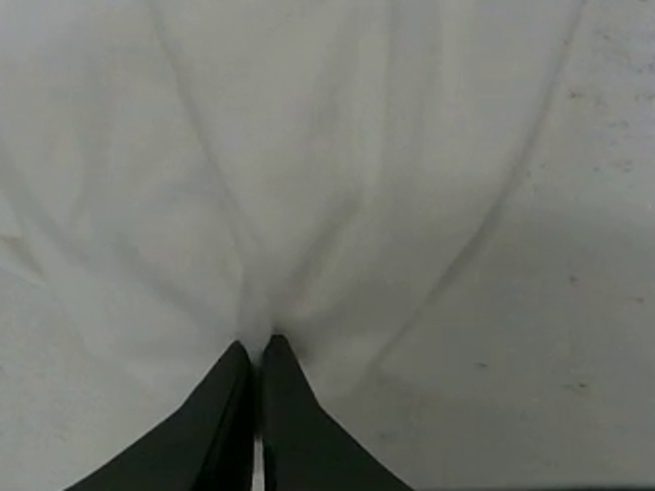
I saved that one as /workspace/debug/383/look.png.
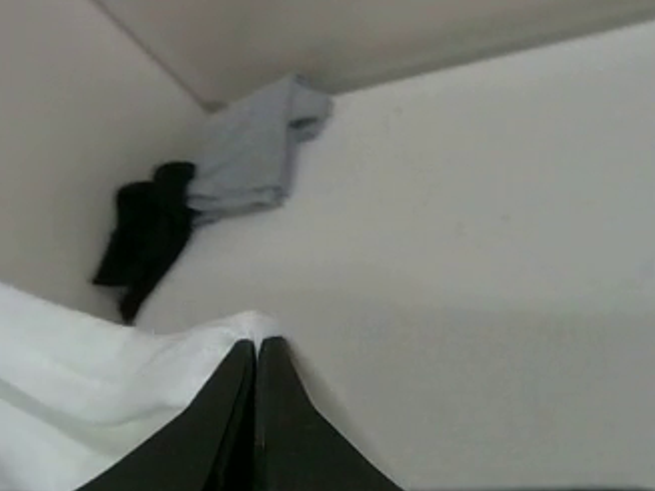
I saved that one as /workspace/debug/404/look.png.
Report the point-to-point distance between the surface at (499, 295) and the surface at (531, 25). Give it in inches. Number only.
11.9
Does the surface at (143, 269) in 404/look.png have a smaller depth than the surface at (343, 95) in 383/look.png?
No
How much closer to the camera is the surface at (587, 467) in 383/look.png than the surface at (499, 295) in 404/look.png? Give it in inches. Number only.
19.7
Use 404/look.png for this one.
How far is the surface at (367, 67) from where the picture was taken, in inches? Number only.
36.6
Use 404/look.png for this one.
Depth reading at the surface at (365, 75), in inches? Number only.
36.5
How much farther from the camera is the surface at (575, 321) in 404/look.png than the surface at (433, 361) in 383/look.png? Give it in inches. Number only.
17.1
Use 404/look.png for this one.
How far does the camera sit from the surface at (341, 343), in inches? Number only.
28.5
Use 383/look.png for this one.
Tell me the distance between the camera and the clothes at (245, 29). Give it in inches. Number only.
6.6
